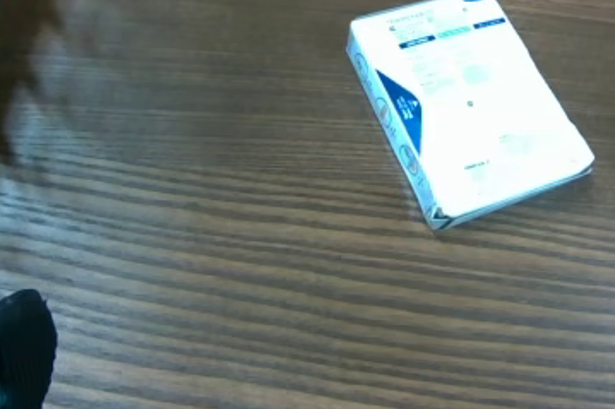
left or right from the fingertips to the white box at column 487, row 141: right
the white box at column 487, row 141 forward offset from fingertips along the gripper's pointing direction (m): 0.15
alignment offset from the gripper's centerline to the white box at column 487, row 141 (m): right by 0.06; down by 0.04
